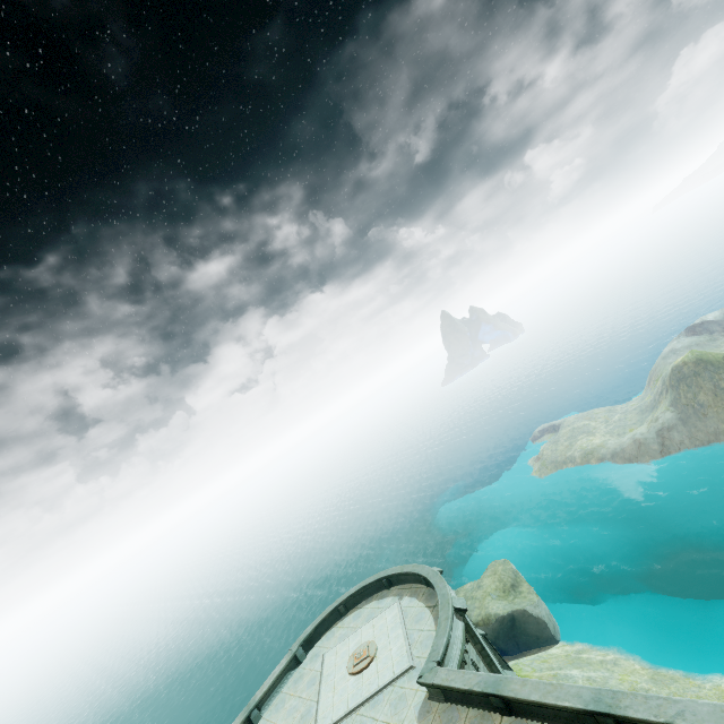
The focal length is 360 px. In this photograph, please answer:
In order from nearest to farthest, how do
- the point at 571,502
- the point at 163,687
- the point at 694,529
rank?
the point at 694,529 → the point at 571,502 → the point at 163,687

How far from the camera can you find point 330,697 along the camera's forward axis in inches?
733

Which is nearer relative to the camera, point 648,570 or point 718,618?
point 718,618

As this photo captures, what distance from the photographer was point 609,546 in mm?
34469

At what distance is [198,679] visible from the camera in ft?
231

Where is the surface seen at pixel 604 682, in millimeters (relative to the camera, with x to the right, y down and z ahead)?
(13762, 18189, 20531)

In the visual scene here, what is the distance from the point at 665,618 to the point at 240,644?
8148 centimetres

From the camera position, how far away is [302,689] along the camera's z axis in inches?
815

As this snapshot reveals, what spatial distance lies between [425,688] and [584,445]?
40329 mm

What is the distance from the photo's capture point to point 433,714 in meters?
14.4

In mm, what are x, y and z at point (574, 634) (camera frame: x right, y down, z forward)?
(15363, 19705, 26219)

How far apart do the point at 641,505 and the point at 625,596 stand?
1166cm

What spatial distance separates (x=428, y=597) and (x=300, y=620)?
64.6 metres

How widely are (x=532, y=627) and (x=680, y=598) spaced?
11187 millimetres

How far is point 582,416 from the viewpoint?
53.5 meters

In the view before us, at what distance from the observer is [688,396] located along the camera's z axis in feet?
121

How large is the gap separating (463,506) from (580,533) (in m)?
22.7

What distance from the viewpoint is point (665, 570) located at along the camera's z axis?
31344 millimetres

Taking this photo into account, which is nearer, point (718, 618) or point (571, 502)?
point (718, 618)

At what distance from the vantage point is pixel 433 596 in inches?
832

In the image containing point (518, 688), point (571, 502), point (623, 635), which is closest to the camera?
point (518, 688)

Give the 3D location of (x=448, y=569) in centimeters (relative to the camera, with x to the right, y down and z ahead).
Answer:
(1207, 2894, 5047)

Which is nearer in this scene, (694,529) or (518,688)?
(518,688)
